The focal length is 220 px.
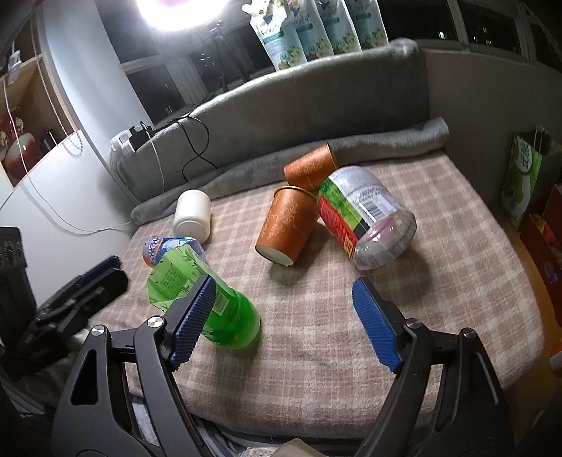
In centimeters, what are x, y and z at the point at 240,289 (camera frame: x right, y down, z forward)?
(-5.6, 9.0, 27.6)

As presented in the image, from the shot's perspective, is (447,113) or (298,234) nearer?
(298,234)

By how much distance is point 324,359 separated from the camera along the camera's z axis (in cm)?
17.4

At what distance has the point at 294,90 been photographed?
344 millimetres

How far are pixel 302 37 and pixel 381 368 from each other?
58.2 centimetres

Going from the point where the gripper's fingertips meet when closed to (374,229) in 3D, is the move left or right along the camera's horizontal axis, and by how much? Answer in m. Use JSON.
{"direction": "right", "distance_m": 0.080}

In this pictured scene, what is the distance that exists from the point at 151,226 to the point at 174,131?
0.28 metres

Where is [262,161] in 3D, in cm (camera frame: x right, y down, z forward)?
(-3.9, -12.1, 42.3)

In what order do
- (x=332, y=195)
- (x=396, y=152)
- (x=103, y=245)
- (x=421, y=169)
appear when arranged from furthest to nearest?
1. (x=103, y=245)
2. (x=396, y=152)
3. (x=421, y=169)
4. (x=332, y=195)

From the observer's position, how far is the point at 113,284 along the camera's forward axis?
0.11 meters

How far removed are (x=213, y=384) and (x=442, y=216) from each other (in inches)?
13.81

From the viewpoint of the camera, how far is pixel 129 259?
18.27 inches

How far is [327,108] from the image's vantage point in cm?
36.0

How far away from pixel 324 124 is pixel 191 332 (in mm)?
404

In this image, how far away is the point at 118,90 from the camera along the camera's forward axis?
1.744 ft

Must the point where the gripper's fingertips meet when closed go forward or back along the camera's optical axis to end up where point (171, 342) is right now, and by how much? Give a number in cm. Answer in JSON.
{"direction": "back", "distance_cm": 6.4}

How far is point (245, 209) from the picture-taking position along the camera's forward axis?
414mm

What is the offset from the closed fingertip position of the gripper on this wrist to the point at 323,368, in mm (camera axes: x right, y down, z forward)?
(38, 102, 39)

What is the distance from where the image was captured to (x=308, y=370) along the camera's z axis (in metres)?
0.17

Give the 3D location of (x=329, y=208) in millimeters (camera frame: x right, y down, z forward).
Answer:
(51, -14, 230)

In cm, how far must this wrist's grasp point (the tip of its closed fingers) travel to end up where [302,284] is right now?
12.6

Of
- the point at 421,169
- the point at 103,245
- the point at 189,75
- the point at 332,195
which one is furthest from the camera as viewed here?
the point at 189,75

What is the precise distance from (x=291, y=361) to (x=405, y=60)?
48.2cm

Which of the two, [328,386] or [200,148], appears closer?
[328,386]

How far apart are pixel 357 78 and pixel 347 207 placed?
10.68 inches

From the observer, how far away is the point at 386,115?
13.63 inches

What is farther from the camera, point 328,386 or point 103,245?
point 103,245
